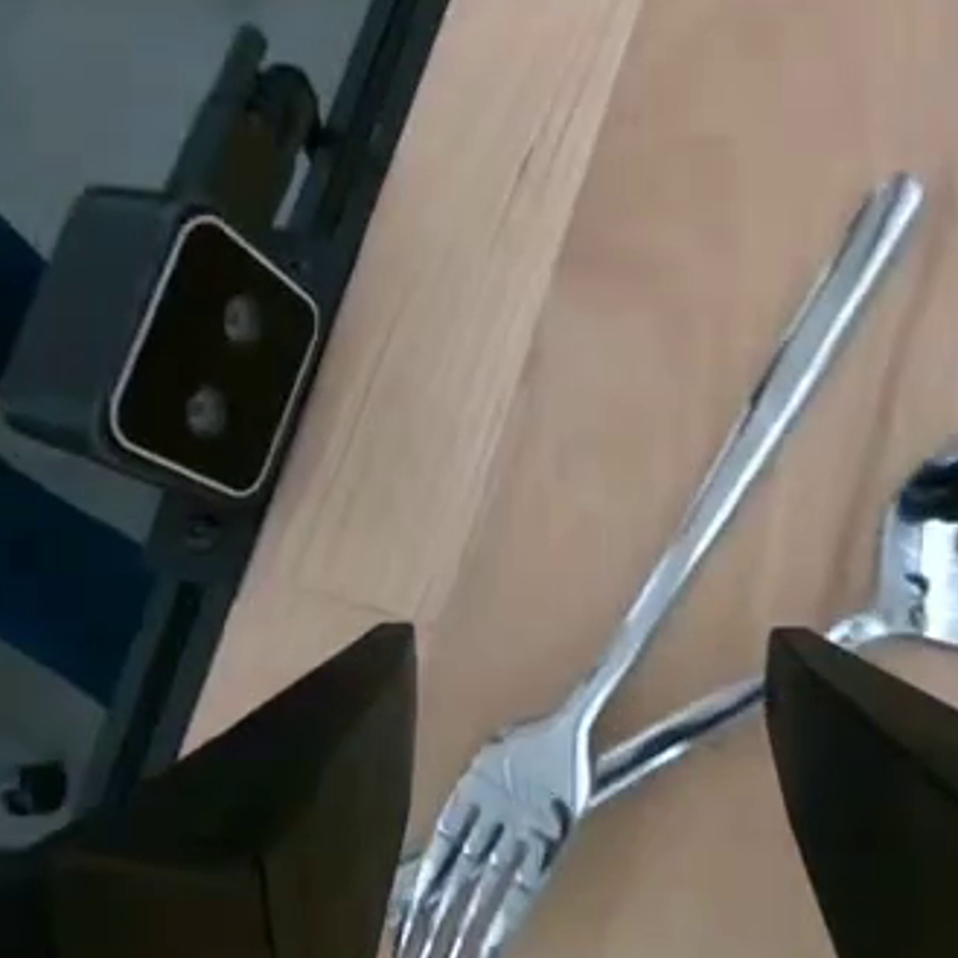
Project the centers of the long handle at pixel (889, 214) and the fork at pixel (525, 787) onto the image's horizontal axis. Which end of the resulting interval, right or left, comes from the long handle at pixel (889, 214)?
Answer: right
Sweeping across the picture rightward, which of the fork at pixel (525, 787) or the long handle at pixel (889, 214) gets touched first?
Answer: the fork
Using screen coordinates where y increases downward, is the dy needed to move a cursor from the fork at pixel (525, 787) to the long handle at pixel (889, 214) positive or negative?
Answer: negative
